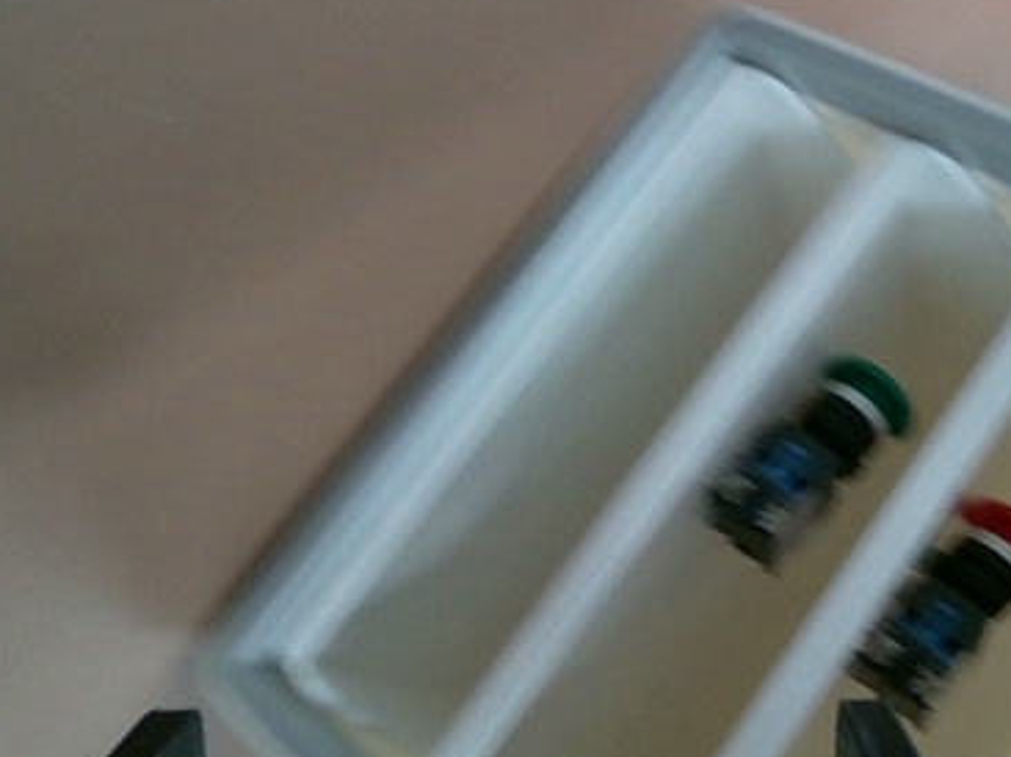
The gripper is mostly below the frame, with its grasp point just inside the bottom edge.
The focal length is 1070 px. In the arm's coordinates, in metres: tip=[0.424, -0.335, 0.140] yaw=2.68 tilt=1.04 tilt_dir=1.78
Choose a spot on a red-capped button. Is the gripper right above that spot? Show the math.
Red-capped button: pixel (968, 581)
Going straight down, the gripper lands at: (47, 275)
Offset right in the picture ≈ 0.176 m
Offset up in the picture ≈ -0.166 m
Picture right, in the arm's axes = (cos(yaw), sin(yaw)) = (cos(2.68), sin(2.68)) = (-0.895, 0.445)
Picture up, in the arm's axes = (-sin(yaw), cos(yaw)) = (-0.445, -0.895)
Move = offset right · picture right + offset up · picture up = 0.176 · (-0.895, 0.445) + (-0.166) · (-0.445, -0.895) = (-0.084, 0.227) m
Target = tip + move = (0.424, -0.335) + (-0.084, 0.227) = (0.340, -0.108) m
Distance to move = √((-0.084)² + 0.227²) = 0.242 m
Lined up (within 0.02 m)? 0.242 ≥ 0.02, so no
